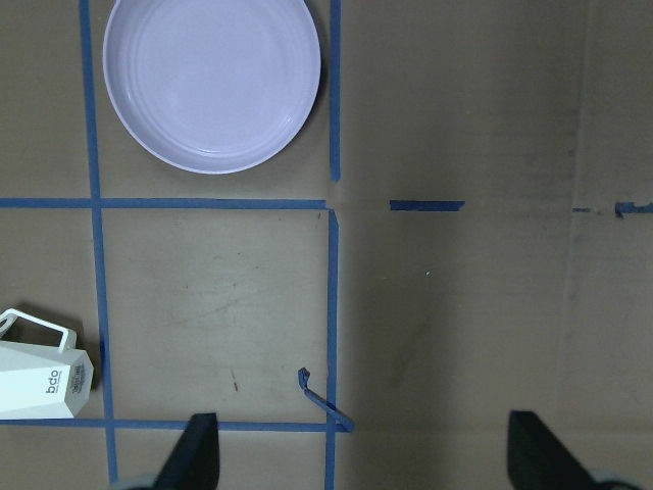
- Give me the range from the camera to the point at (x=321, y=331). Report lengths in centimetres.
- That's 49.2 cm.
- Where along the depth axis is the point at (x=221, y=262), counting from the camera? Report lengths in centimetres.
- The camera is 48.2 cm from the point at (x=221, y=262).
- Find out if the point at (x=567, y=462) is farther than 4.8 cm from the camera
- Yes.
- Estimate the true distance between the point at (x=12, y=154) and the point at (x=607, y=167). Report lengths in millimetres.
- ~589 mm
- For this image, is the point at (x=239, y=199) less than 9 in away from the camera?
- No.
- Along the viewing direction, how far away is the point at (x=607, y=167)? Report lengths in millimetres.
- Around 463 mm.
